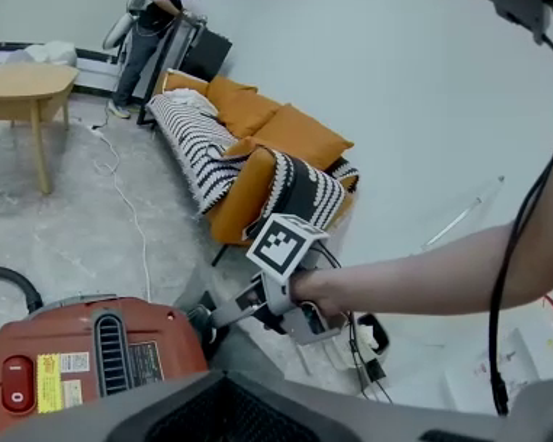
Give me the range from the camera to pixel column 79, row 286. Around 0.504 metres
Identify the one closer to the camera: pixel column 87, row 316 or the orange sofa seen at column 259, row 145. Pixel column 87, row 316
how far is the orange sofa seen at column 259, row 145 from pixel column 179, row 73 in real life Around 1.383 metres
